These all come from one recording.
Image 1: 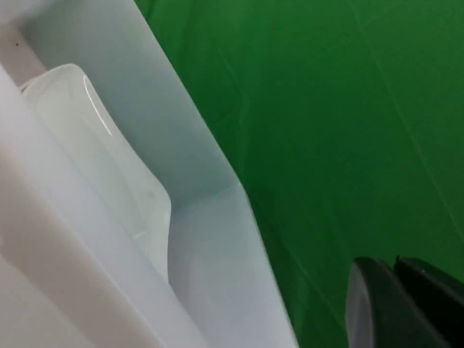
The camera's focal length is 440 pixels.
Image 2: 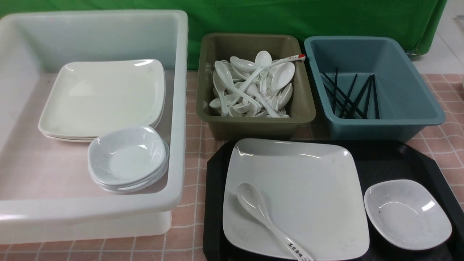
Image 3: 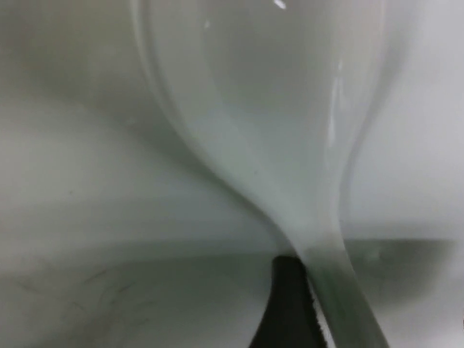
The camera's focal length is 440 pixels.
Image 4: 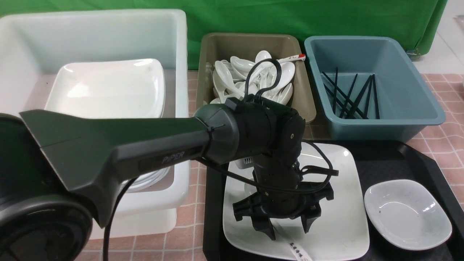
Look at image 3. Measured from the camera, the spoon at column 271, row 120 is 10cm away.
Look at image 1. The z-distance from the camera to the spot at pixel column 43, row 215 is 11cm.
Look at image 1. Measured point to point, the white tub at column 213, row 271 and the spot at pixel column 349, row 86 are 33cm apart.
